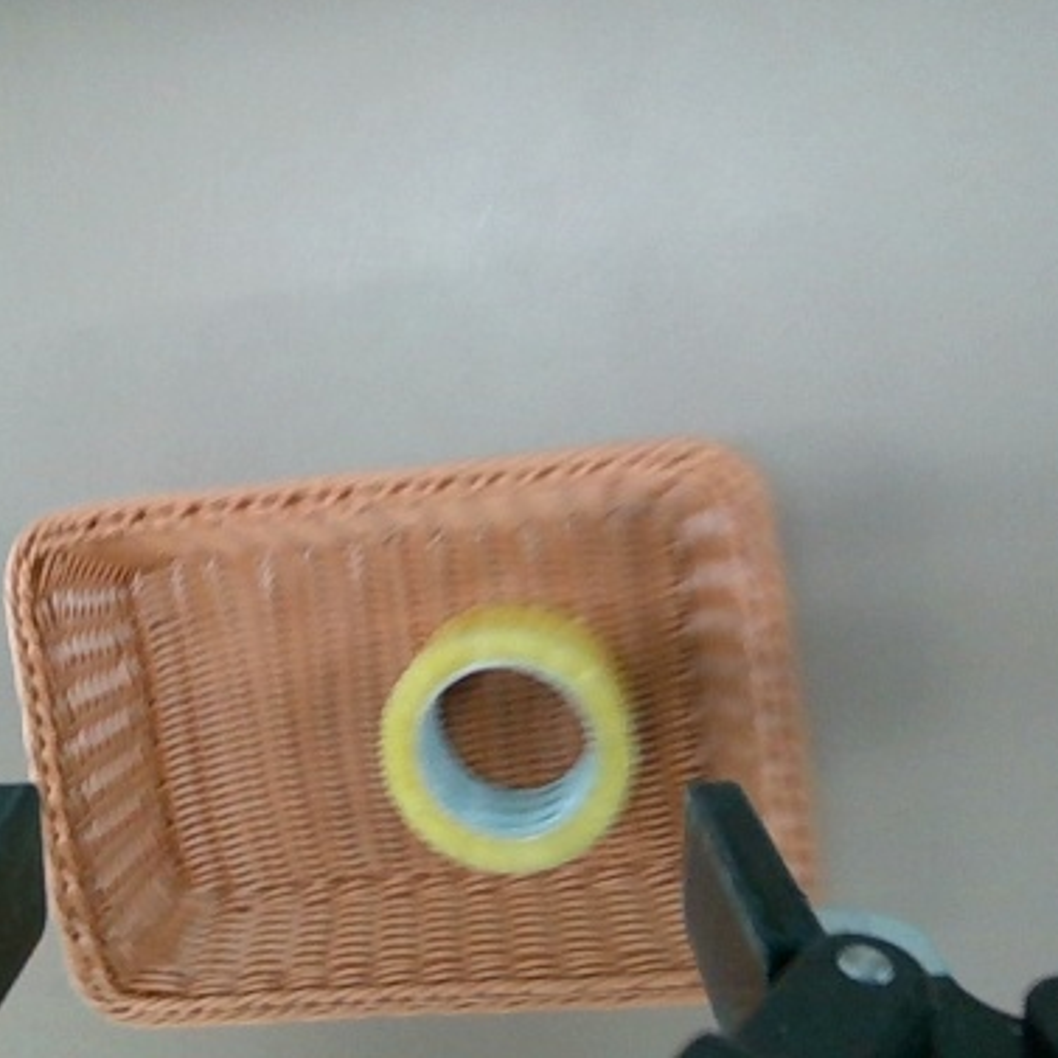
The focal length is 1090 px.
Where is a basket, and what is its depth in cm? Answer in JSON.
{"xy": [234, 837], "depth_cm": 54.7}
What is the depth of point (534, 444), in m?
0.523
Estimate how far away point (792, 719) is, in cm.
44.8
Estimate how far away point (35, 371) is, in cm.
55.3
